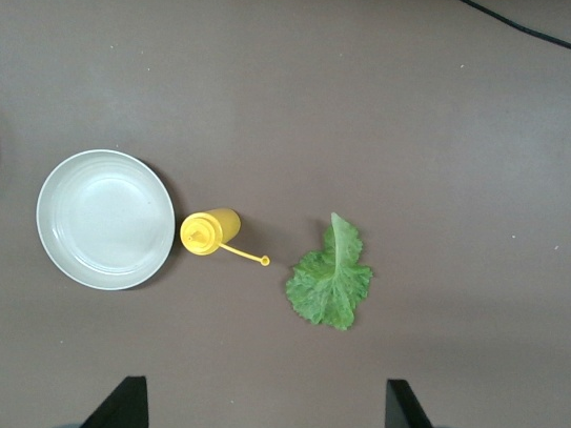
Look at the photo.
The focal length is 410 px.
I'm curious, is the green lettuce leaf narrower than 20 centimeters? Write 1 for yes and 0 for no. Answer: 1
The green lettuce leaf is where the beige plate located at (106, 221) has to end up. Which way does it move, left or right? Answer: right
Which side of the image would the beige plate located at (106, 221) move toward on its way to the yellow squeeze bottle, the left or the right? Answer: right
